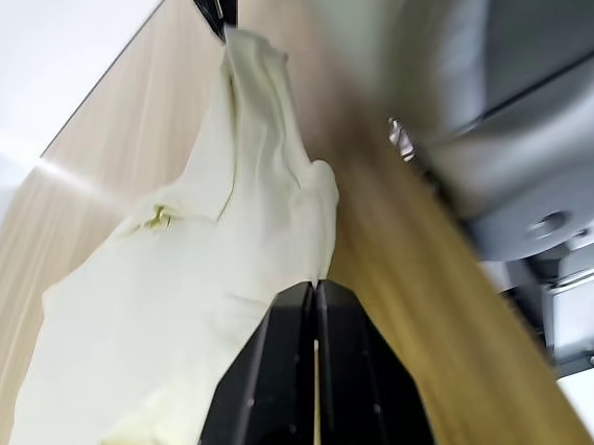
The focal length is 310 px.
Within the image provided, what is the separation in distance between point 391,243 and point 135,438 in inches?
7.07

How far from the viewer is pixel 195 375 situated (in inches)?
6.52

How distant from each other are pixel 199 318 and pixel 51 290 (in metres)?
0.268

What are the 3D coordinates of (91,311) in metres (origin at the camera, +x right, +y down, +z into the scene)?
(-0.177, 0.077, 0.272)

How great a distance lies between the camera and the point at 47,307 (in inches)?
13.13

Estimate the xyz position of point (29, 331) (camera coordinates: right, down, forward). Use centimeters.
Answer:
(-30.3, 12.5, 35.7)

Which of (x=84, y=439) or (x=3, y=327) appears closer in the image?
(x=84, y=439)

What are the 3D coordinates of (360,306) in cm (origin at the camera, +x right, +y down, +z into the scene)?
(1.6, 2.1, 7.7)

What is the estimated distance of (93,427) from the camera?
20.3cm

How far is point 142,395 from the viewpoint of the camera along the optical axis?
183mm

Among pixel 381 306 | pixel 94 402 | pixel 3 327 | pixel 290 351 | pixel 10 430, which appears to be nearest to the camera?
pixel 290 351

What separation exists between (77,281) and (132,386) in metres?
0.177

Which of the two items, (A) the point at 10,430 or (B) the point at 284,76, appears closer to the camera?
(B) the point at 284,76

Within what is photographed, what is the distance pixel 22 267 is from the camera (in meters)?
0.477

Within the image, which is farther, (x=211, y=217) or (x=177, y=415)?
(x=211, y=217)

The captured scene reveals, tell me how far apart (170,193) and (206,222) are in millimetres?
48

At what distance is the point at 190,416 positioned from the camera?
15.7 cm

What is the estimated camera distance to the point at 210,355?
167 millimetres

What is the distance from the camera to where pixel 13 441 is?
0.284m

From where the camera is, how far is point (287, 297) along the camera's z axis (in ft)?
0.267

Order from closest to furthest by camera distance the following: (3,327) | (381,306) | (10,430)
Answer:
(381,306)
(10,430)
(3,327)

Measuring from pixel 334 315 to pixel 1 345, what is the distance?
1.682 feet

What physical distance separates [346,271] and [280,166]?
0.071 meters
